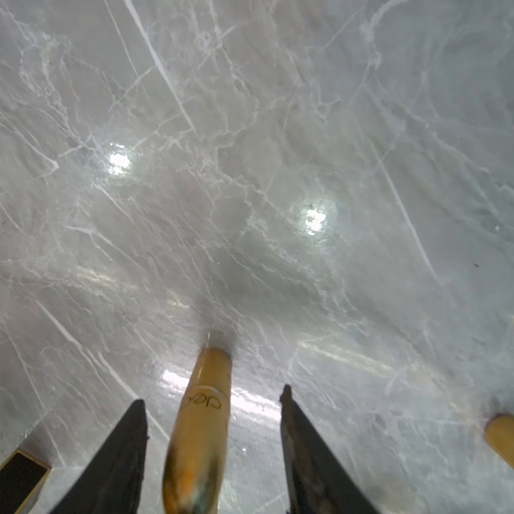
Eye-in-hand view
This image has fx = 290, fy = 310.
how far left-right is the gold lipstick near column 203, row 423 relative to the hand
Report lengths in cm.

0.4 cm left.

